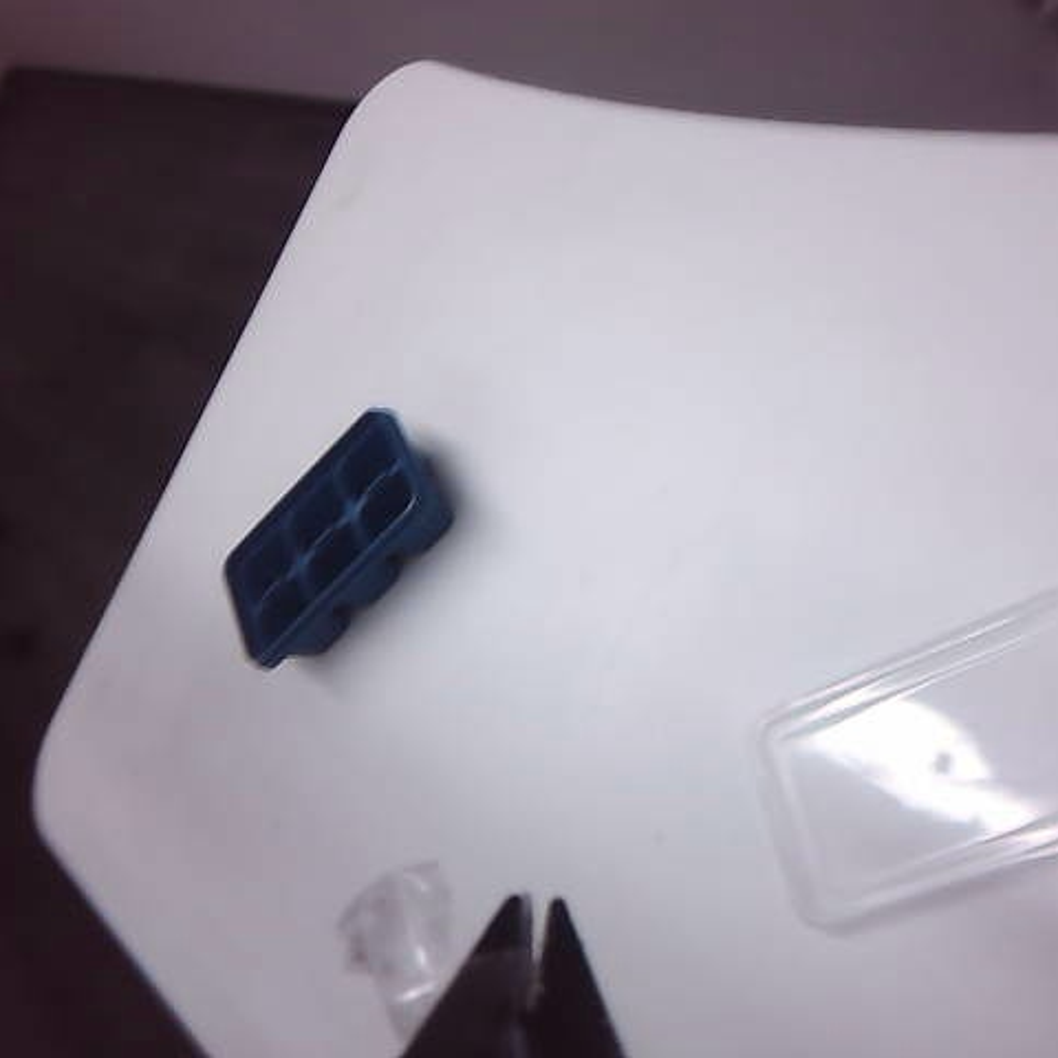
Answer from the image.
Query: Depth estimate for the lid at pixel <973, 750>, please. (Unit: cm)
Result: The lid at pixel <973, 750> sits about 29.1 cm away.
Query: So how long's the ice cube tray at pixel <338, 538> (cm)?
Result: Probably 11.8 cm.
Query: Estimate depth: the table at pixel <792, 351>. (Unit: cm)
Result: 36.9 cm.
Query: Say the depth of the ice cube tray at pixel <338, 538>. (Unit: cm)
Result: The ice cube tray at pixel <338, 538> sits about 44.0 cm away.
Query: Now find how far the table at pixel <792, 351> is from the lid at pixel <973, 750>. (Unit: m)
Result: Roughly 0.156 m.
